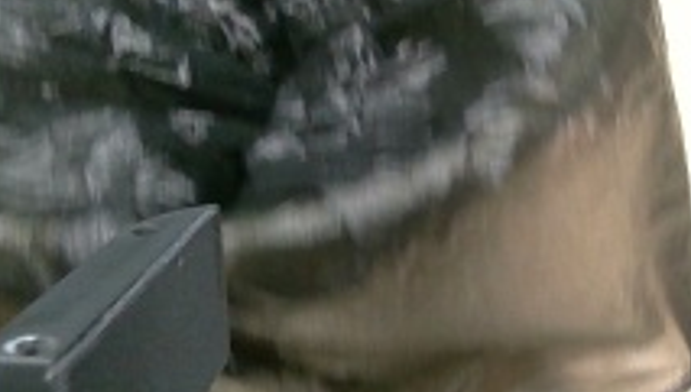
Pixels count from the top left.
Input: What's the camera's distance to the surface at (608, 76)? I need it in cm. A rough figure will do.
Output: 16 cm
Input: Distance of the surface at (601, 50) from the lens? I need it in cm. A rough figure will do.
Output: 16 cm
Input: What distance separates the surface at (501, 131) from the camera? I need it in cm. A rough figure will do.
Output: 15 cm
